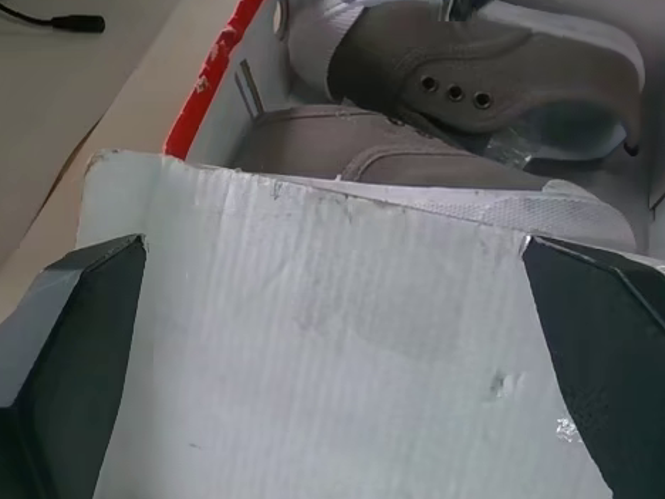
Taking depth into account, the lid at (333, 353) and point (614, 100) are 162 mm apart.
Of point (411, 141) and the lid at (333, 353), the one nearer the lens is the lid at (333, 353).
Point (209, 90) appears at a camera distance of 204 mm.
